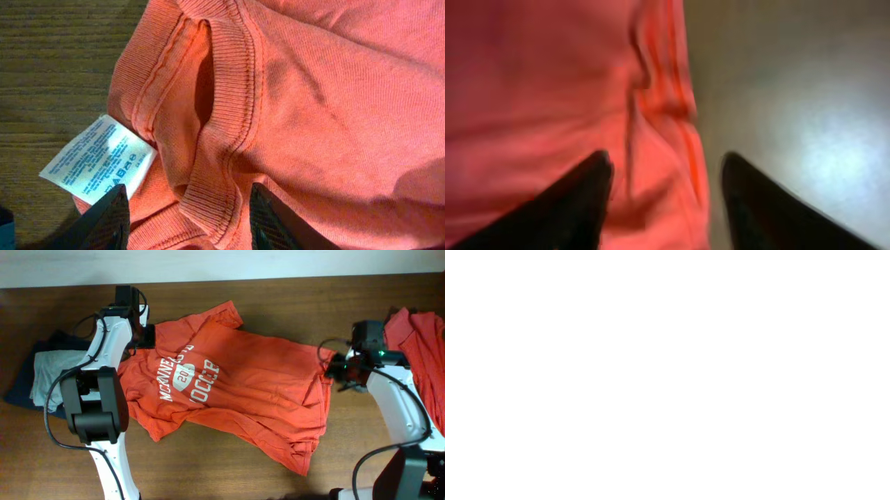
Hey, is the collar at [231, 78] within 70mm of your fingertips right now? Answer yes or no.
Yes

